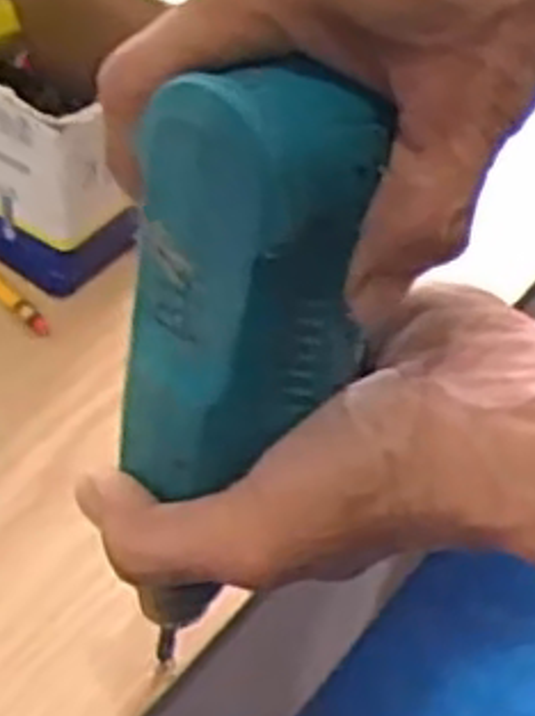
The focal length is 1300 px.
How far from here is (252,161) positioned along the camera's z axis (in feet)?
0.96

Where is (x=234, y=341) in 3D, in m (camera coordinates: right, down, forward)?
(-0.008, -0.004, 0.330)

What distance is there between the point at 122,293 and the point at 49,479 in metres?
0.10

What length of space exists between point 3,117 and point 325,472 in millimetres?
251

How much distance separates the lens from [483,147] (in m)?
0.31

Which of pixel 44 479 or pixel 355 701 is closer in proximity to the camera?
pixel 44 479

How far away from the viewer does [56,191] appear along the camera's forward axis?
540mm

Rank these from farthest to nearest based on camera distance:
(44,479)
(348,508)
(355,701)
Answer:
1. (355,701)
2. (44,479)
3. (348,508)

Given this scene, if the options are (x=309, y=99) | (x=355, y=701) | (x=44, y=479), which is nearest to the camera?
(x=309, y=99)

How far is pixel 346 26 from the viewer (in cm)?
29.8

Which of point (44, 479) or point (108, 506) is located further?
point (44, 479)

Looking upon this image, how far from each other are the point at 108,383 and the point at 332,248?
0.852ft

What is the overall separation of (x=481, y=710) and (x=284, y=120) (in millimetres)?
446

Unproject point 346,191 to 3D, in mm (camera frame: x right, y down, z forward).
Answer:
(19, -41, 317)

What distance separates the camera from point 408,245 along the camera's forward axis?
31.9 cm

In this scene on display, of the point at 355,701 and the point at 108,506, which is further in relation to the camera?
the point at 355,701

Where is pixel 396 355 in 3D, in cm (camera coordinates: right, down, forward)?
(3.7, -0.1, 37.2)

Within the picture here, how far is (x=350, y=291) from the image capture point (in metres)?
0.34

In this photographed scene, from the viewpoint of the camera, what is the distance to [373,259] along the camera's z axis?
0.32 metres

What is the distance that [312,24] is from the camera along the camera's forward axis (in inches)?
11.77

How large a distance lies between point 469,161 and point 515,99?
1.8 cm

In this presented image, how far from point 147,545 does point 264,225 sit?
109 millimetres

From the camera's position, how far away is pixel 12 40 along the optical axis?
0.63m
